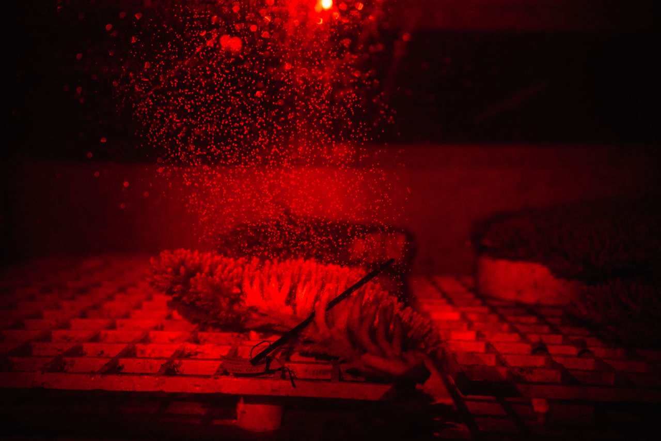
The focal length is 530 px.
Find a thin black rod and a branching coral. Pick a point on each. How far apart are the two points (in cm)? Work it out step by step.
Thin black rod: at (312, 316), depth: about 45.5 cm
Branching coral: at (295, 301), depth: about 47.1 cm
Offset in the image plane: about 1.9 cm
Depth offset = 47.1 - 45.5 = 1.6 cm
Straight-line distance = sqrt(offset in the image plane^2 + depth offset^2) = sqrt(1.9^2 + 1.6^2) = 2.5 cm
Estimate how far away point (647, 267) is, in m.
0.611
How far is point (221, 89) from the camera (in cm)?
59.9
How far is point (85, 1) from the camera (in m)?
0.660
